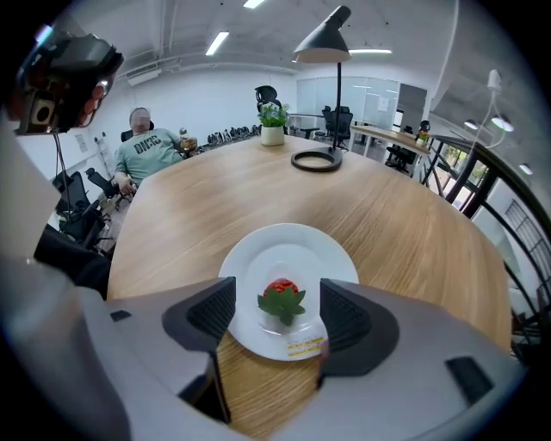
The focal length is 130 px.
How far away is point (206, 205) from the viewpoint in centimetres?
24.1

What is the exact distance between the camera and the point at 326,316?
7.5cm

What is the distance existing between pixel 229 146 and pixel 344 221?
0.633m

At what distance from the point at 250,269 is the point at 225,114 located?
5.637m

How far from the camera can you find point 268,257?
0.494ft

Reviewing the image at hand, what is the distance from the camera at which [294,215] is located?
20.8cm

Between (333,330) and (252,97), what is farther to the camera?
(252,97)

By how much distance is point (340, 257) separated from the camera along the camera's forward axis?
142 millimetres

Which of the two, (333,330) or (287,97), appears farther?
(287,97)

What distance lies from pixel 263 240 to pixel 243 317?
3.54 inches

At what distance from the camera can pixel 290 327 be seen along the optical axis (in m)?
0.095

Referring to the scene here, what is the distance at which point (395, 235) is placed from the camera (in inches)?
6.47

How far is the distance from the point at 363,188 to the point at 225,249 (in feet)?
1.003

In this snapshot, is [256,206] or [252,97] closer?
[256,206]

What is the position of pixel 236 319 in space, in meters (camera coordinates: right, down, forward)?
(-0.038, 0.097, 0.100)

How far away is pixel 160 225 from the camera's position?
0.207 m

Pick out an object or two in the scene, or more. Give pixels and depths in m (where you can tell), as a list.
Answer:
- small white plate (283,245): 0.160 m
- red strawberry (281,296)

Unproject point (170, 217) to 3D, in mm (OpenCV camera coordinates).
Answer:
(-216, 0, 222)
